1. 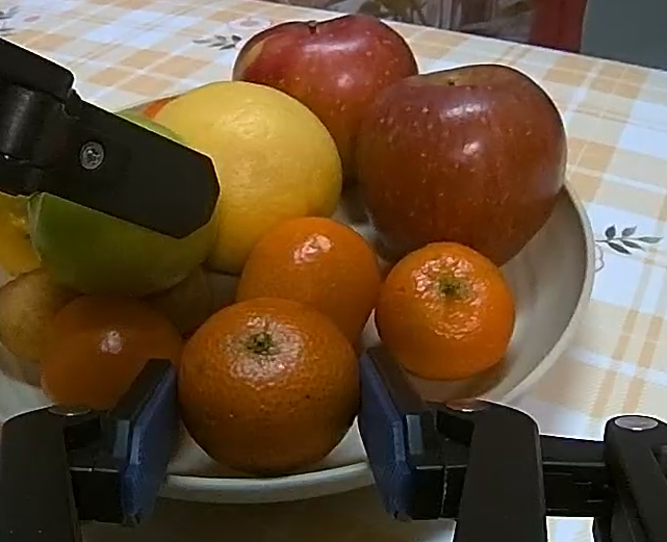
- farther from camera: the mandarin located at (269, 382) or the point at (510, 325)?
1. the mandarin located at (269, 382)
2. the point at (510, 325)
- 2
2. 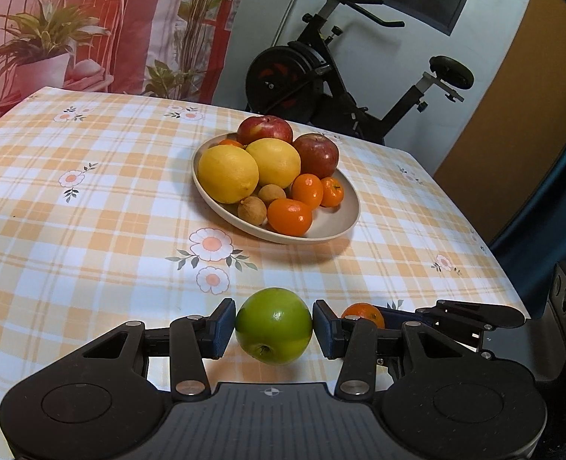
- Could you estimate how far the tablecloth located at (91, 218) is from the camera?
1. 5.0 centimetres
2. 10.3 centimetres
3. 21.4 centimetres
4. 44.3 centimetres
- 3
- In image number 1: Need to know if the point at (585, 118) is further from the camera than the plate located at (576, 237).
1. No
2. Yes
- 2
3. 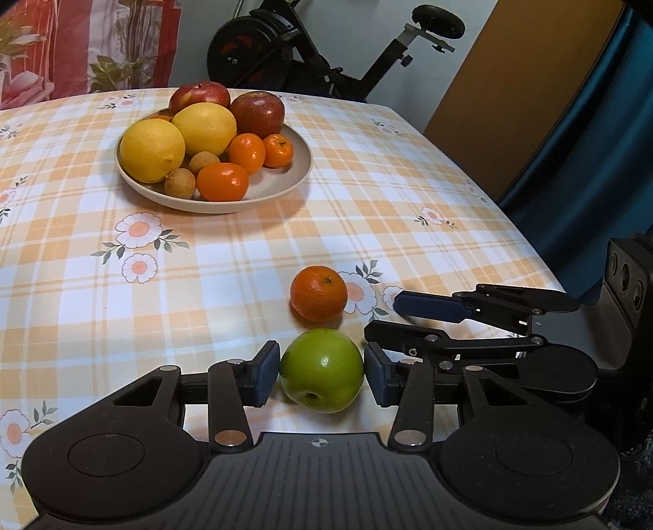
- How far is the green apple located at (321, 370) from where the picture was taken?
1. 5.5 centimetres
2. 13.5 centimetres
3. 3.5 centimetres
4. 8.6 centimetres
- 2
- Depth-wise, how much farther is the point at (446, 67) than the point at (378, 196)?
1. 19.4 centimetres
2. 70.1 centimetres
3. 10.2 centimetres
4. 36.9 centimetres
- 2
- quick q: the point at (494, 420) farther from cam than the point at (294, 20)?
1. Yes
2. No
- 2
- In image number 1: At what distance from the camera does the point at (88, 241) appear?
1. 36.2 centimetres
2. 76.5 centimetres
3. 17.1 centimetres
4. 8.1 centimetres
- 3
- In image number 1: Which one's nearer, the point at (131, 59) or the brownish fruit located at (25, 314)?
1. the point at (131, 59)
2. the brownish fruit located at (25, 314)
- 2
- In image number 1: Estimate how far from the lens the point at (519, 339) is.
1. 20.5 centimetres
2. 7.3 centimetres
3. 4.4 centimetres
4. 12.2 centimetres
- 1
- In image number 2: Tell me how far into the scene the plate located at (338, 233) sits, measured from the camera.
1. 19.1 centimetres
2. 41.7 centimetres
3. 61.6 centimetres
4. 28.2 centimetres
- 4
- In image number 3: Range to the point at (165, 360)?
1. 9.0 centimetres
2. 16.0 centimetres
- 2
